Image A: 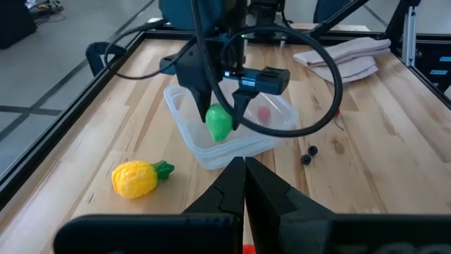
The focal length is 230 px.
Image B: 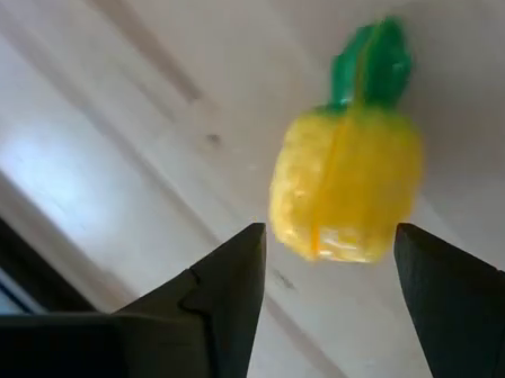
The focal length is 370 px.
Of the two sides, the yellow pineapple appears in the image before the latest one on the left.
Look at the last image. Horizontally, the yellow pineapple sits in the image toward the right.
